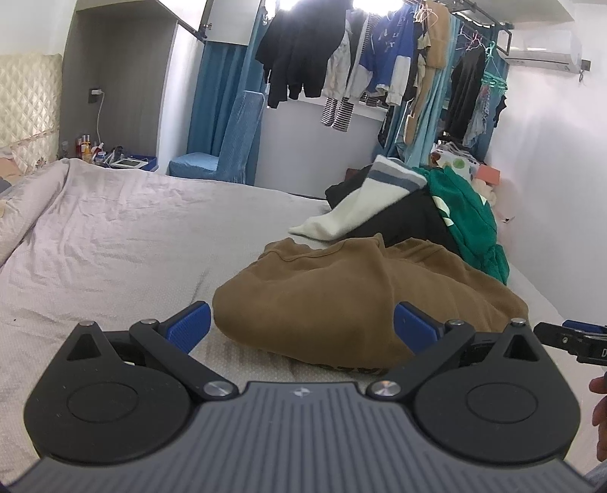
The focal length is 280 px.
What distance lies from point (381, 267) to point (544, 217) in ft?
5.587

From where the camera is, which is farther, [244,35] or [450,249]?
[244,35]

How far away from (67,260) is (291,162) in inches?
95.72

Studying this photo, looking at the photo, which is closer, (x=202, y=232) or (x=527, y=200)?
(x=202, y=232)

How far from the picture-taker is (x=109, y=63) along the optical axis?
1247 mm

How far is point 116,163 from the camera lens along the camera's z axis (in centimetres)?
132.1

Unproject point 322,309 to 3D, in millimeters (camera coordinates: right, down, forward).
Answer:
(28, 101, 394)

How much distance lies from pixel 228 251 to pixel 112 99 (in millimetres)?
1590

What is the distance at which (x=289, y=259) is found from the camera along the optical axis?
60.4 cm

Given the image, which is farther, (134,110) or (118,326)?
(134,110)

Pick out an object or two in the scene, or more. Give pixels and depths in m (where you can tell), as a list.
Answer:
- rail (481, 14)
- bed (114, 243): 0.600 m

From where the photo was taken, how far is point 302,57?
1.384m

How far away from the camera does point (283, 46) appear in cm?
137.4

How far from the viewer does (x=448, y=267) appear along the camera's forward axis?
1.863ft

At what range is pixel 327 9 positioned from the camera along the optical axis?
1.221 m

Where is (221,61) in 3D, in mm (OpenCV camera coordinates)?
(-756, -1645, 2177)

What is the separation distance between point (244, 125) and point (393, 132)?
1091 mm

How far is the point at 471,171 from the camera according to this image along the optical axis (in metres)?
1.465
